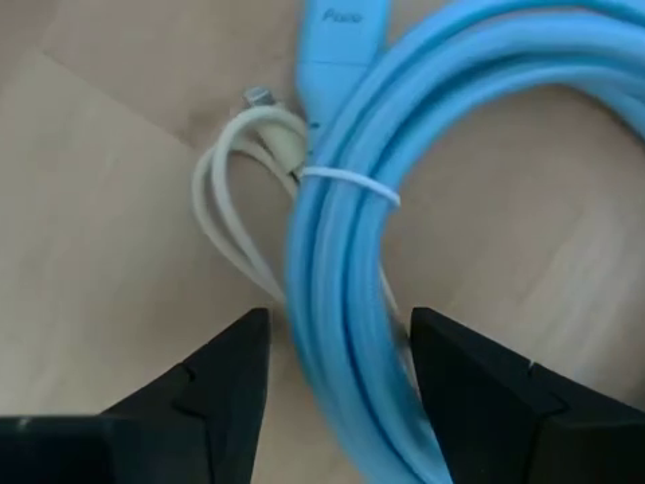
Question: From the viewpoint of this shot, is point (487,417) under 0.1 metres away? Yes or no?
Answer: yes

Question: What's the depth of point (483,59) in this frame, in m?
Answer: 0.100 metres

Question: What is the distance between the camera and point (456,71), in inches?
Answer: 3.9 inches

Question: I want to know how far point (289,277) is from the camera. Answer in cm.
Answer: 9.9 centimetres

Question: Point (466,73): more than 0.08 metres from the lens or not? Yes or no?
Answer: yes

